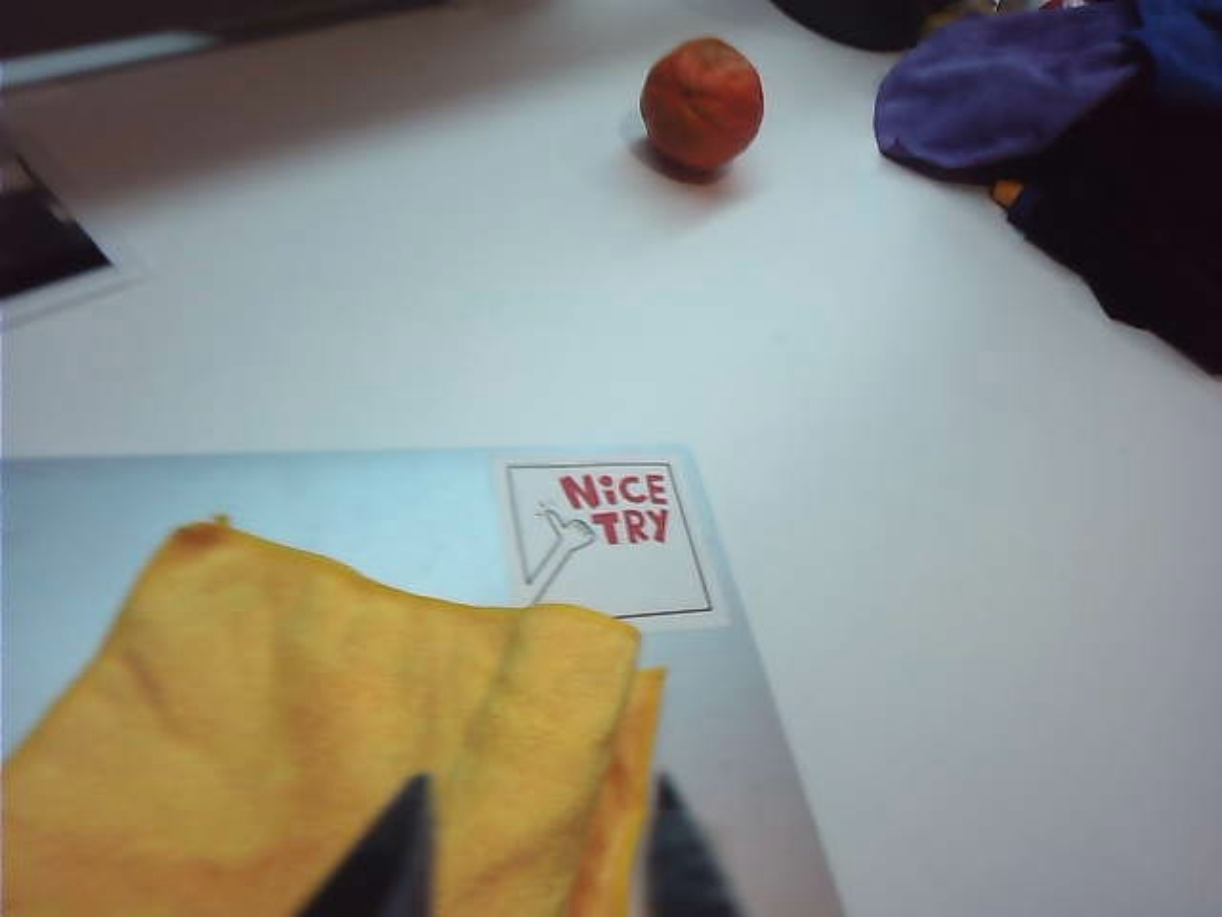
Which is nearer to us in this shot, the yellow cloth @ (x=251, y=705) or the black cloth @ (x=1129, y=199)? The yellow cloth
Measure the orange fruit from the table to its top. 72 millimetres
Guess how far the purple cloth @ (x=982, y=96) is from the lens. 655 millimetres
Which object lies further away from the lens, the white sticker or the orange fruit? The orange fruit
